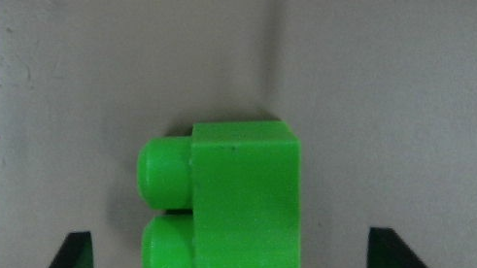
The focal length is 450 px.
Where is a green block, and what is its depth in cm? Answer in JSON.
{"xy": [234, 172], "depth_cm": 15.6}
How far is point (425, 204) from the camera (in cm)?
19.3
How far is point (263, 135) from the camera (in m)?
0.16
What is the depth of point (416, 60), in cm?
18.4
